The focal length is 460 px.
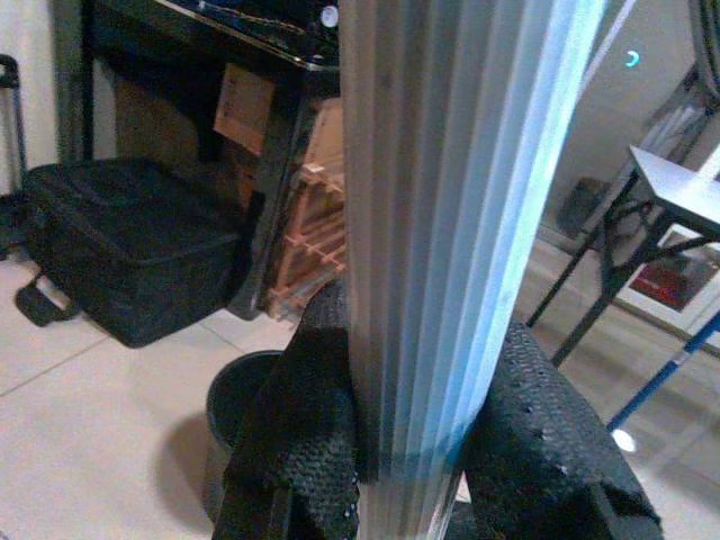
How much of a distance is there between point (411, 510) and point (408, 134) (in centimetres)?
6.7

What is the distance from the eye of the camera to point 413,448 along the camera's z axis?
0.066 metres

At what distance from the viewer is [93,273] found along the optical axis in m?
0.928

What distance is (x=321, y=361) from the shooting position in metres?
0.069

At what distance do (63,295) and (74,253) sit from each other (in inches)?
5.13

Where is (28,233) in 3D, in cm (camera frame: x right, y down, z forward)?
(-75.1, -7.6, 101.6)

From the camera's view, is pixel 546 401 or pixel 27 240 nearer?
pixel 546 401

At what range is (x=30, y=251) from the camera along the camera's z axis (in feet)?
3.388

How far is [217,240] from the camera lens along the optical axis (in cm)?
100.7

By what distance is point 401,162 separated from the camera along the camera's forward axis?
53 millimetres

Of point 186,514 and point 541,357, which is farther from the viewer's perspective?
point 186,514

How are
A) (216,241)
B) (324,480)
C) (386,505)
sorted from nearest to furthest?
1. (324,480)
2. (386,505)
3. (216,241)

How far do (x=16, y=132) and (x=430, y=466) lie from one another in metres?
1.354

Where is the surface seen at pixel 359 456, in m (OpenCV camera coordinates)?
(0.000, 0.030, 0.073)

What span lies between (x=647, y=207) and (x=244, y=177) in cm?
91.6

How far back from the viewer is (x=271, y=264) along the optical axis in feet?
3.614

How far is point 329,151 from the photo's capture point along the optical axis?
3.623 ft

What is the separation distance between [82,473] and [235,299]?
0.483 m

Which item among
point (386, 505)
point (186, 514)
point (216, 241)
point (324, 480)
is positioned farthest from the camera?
point (216, 241)

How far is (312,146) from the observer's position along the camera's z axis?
3.355 feet

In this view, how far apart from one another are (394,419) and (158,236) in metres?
0.991

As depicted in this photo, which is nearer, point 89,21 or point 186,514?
point 186,514

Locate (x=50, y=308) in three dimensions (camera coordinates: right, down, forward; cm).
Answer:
(-66.2, 8.8, 95.6)
